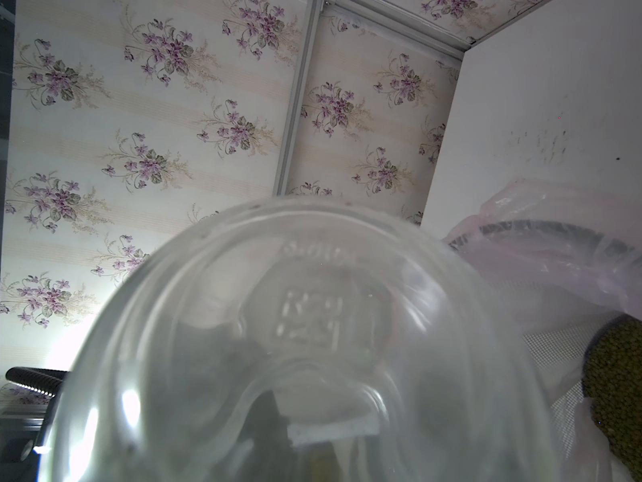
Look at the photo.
Is pixel (29,284) less than 30 cm away from where the picture was taken? Write 1 for yes and 0 for no.

0

What's the distance between pixel (13,150) and pixel (120,62)? Give it in centimeters.

27.3 cm

From the camera, how far is pixel (120,62)? Give it in centimeters.

53.8 cm

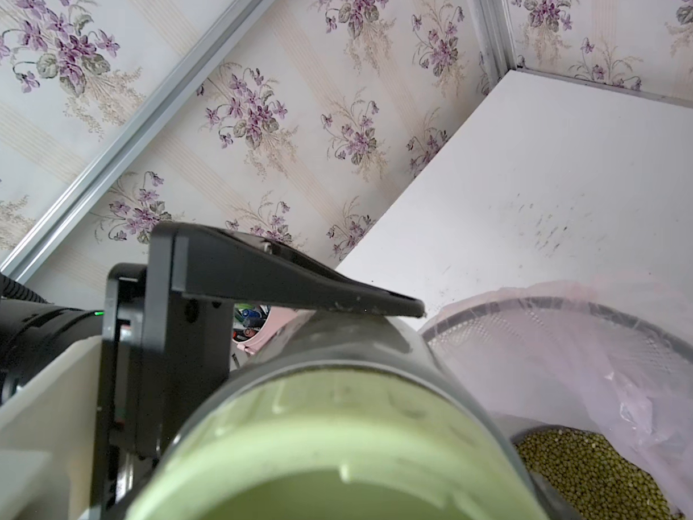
Is pixel (375,93) less than 30 cm away from where the picture was taken? Write 1 for yes and 0 for no.

0

What's the distance between pixel (494,94) and pixel (13,69)? Give it in centimeters.

73.4 cm

From the camera, how far is pixel (481,67)? Give it in centimeters.

78.4 cm

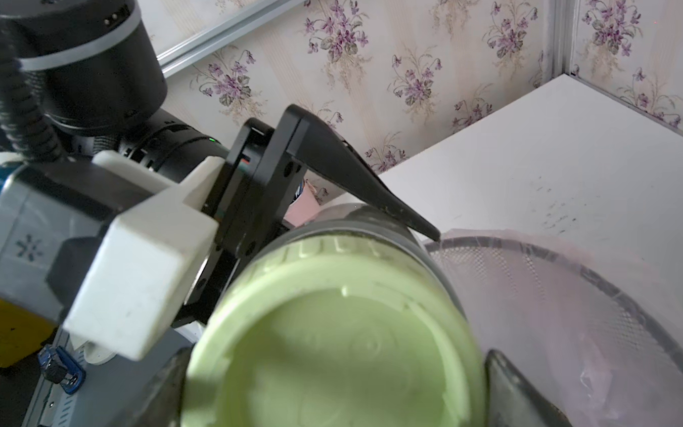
Is pixel (468,267) less than 40 cm away from where the picture was taken? Write 1 for yes and 0 for no.

1

What's the distance between pixel (541,254) and pixel (172,133)? Give it in centimeters.

26.0 cm

From the camera, how far is pixel (146,279)? Give it in centimeters.

8.4 cm

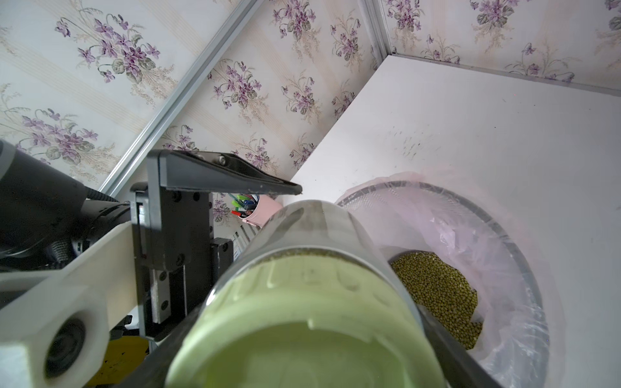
Is pixel (529,19) less than 20 cm away from where the picture was taken? Write 1 for yes and 0 for no.

0

What's the distance between pixel (287,78) and pixel (548,349)? Give it in centimeters.

68.4 cm

From the camera, how far is pixel (186,141)? Give it in centimeters.

56.7 cm

